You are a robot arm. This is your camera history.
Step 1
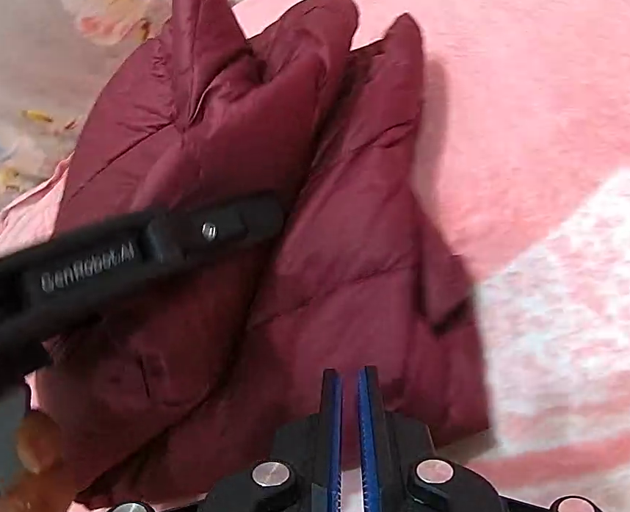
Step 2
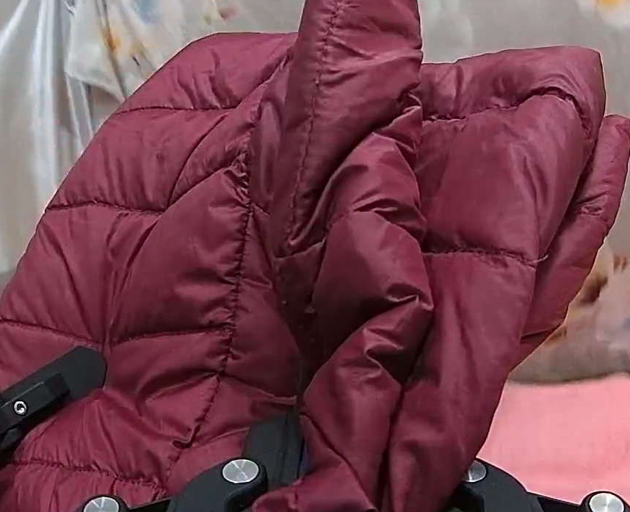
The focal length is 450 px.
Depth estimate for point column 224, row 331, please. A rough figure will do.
Relative to the camera, point column 224, row 331 sits at a depth of 6 inches.
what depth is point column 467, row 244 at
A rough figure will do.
Point column 467, row 244 sits 4 inches from the camera.
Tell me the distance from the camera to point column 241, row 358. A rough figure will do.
From the viewpoint of this photo, point column 241, row 358 is 6 inches away.
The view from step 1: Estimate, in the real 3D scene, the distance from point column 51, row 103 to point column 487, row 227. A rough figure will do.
As the crow flies, point column 51, row 103 to point column 487, row 227 is 34 inches.
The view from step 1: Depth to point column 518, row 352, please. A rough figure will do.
The distance from the camera to point column 518, row 352 is 6 inches.
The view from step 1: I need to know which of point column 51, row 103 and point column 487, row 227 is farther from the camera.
In terms of distance to the camera, between point column 51, row 103 and point column 487, row 227 the larger belongs to point column 51, row 103.
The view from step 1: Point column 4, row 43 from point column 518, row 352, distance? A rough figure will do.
The straight-line distance between point column 4, row 43 and point column 518, row 352 is 34 inches.
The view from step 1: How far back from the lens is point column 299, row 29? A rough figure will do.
The depth at point column 299, row 29 is 8 inches.
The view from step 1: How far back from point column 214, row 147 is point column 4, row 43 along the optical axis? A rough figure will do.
Relative to point column 214, row 147, point column 4, row 43 is further back by 18 inches.
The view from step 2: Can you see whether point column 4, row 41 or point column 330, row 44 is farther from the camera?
Of the two, point column 4, row 41 and point column 330, row 44, the farther is point column 4, row 41.
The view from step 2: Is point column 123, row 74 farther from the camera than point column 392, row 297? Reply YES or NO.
YES
